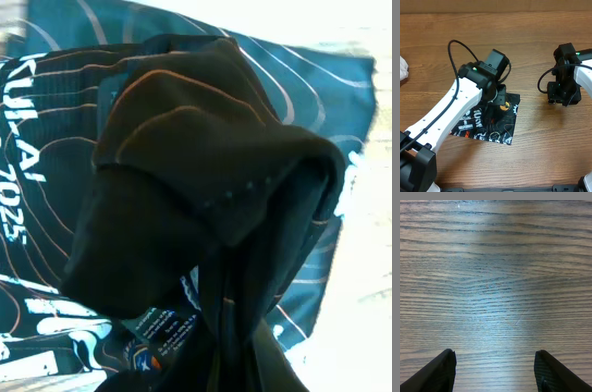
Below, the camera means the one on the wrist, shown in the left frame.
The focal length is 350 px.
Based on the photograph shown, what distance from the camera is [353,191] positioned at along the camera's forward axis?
20.7cm

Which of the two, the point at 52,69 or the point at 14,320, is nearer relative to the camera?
the point at 52,69

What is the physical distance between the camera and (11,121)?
14.7 cm

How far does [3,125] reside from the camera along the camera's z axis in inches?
5.79

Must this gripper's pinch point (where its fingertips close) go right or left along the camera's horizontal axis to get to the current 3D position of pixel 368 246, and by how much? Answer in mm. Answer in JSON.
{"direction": "right", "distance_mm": 103}

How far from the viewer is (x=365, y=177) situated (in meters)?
0.20

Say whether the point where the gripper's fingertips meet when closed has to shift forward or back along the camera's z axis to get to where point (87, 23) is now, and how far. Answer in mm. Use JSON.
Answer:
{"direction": "forward", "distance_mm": 63}

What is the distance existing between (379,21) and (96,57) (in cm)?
14.5

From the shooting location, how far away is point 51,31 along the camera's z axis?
16.2 cm

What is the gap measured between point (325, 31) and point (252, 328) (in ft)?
0.54

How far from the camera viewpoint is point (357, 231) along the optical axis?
0.21m

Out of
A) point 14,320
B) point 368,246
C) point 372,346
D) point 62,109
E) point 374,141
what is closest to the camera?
point 62,109

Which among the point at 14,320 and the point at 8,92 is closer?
the point at 8,92

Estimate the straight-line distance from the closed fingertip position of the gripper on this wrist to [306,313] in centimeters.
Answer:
14.1

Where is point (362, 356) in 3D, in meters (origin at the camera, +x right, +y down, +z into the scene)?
(0.123, 0.118, 0.247)

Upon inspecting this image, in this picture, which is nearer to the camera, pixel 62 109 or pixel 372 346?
pixel 62 109

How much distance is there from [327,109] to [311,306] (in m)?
0.12

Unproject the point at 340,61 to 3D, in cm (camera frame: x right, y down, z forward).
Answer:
(7.7, -7.2, 18.2)

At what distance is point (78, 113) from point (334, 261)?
0.564 ft

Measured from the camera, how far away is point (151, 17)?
169 millimetres

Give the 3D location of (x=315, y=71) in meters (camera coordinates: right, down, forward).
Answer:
(0.063, -0.066, 0.181)

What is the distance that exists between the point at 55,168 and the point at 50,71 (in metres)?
0.04

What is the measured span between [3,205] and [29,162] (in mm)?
22

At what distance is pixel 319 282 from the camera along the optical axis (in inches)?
8.22

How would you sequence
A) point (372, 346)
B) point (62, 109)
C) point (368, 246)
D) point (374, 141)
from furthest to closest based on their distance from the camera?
point (372, 346) → point (368, 246) → point (374, 141) → point (62, 109)

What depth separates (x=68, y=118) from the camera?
0.15 metres

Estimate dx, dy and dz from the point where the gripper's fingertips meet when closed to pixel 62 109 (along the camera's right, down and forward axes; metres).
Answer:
(-0.062, -0.068, 0.052)
